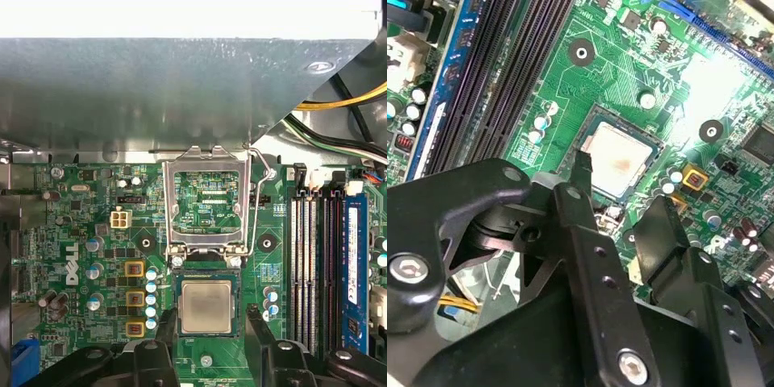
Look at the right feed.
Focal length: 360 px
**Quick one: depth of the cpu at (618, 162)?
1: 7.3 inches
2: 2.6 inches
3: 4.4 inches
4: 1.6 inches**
1: 7.3 inches

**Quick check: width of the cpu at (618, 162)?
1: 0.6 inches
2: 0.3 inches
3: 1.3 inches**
3: 1.3 inches

